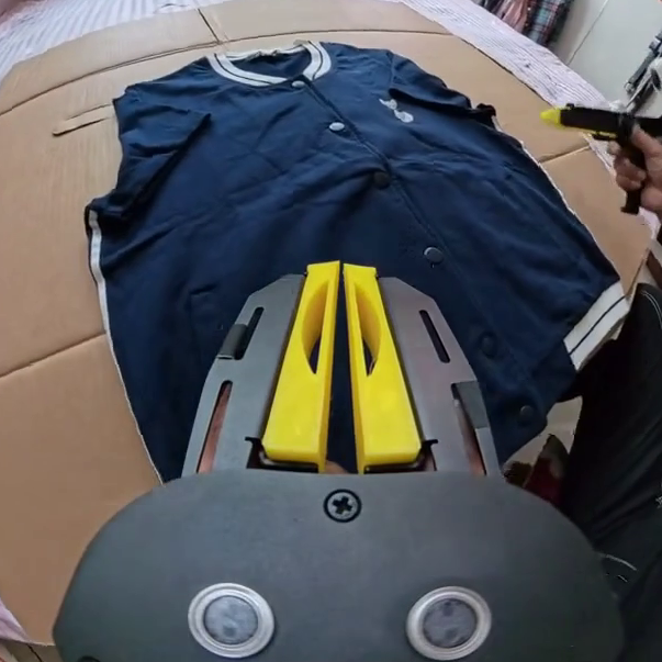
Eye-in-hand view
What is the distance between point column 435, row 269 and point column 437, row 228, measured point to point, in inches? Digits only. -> 2.3
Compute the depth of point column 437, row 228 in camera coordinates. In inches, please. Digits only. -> 13.6
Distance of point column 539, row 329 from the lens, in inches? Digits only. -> 13.1
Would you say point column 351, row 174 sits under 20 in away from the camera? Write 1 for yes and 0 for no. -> 1
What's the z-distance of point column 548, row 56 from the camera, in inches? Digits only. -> 33.6
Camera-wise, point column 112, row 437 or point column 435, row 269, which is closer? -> point column 112, row 437
